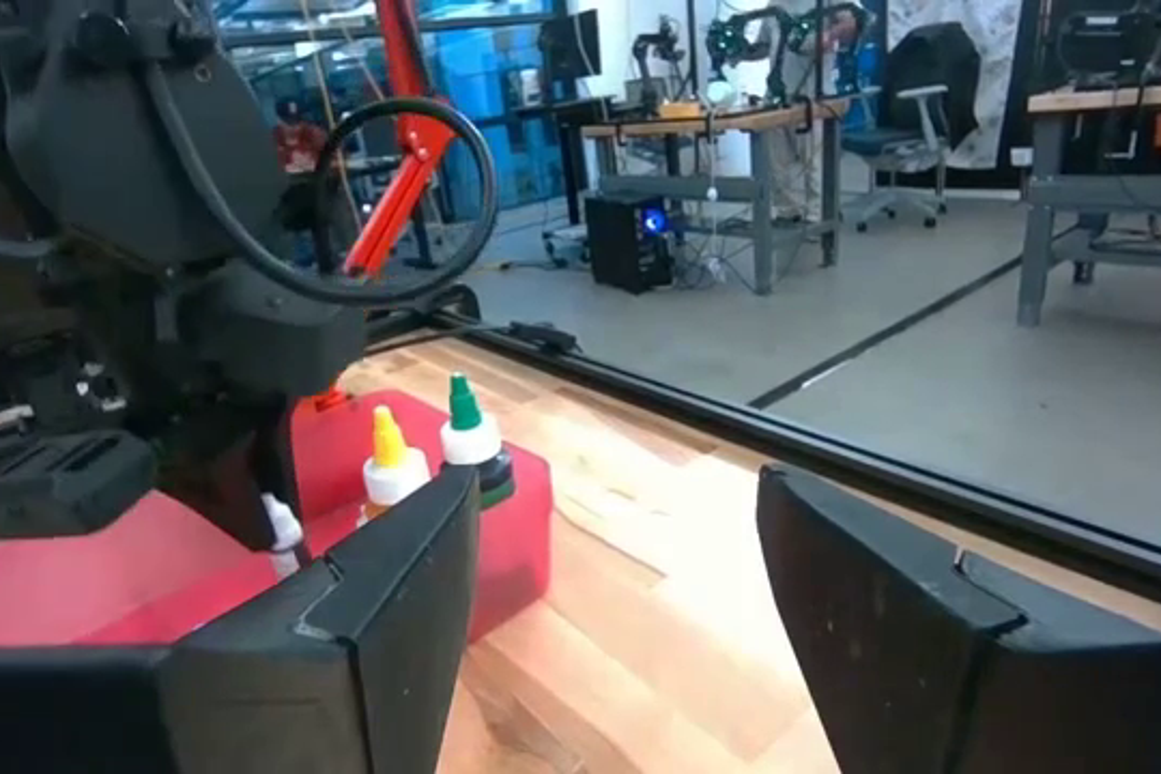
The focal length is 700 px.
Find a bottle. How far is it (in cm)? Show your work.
Position in the image: (471, 439)
Endpoints: (449, 392), (495, 503)
Size in the image = √((495 - 449)² + (503 - 392)²) = 120 px
True size ≈ 5.5 cm
Distance = focal length × true size / size in the image = 700 × 5.5 / 120 = 32.1 cm
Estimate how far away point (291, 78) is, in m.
3.598
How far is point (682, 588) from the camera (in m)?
0.348
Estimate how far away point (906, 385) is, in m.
2.261
